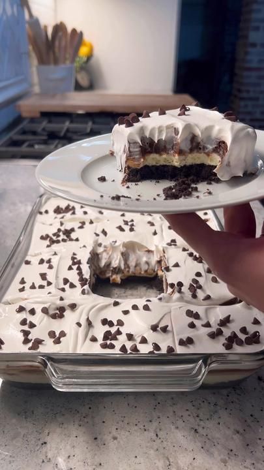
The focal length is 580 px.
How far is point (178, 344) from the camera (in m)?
0.427
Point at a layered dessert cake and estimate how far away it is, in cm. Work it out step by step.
Position in the image: (182, 145)
Edge pixels: (111, 145), (253, 145)
Span in pixels = 253 - 111 = 142 px
Physical span ≈ 11.2 cm
Depth = focal length · physical span / span in pixels = 580 · 11.2 / 142 = 45.7 cm
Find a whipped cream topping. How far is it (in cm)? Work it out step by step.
Position in the image: (184, 135)
Edge pixels: (113, 131), (255, 143)
Span in pixels = √((255 - 113)² + (143 - 131)²) = 143 px
Physical span ≈ 11.1 cm
Depth = focal length · physical span / span in pixels = 580 · 11.1 / 143 = 45.0 cm
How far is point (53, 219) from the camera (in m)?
0.601
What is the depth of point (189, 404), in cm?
41.8
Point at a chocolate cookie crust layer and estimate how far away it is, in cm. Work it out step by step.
Position in the image: (168, 172)
Edge pixels: (124, 175), (213, 170)
Span in pixels = √((213 - 124)² + (175 - 170)²) = 89 px
Physical span ≈ 7.2 cm
Depth = focal length · physical span / span in pixels = 580 · 7.2 / 89 = 46.9 cm
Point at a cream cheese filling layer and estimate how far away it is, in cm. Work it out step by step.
Position in the image: (175, 160)
Edge pixels: (126, 161), (220, 158)
Span in pixels = √((220 - 126)² + (161 - 158)²) = 94 px
Physical span ≈ 7.5 cm
Depth = focal length · physical span / span in pixels = 580 · 7.5 / 94 = 46.3 cm
